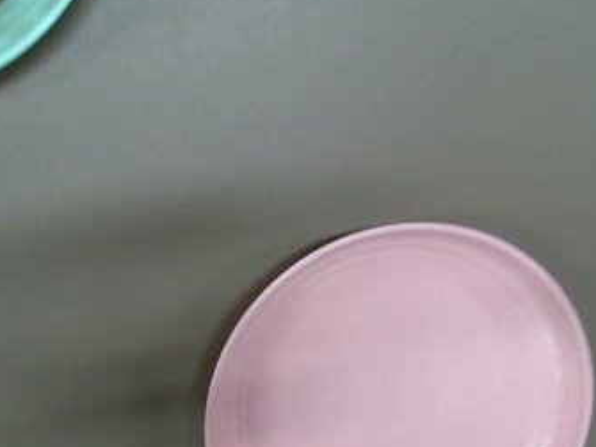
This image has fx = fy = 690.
Query: Please give distance of the spot at pixel (x=253, y=380) from the spot at pixel (x=162, y=440). [cm] Format: JSON
Result: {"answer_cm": 5.7}
Query: Say the depth of the spot at pixel (x=451, y=107). [cm] Format: JSON
Result: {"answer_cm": 34.3}
Query: If you measured straight from the spot at pixel (x=451, y=107) to the spot at pixel (x=269, y=273) with a ruler, what would you get (cm)? Format: JSON
Result: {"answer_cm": 11.9}
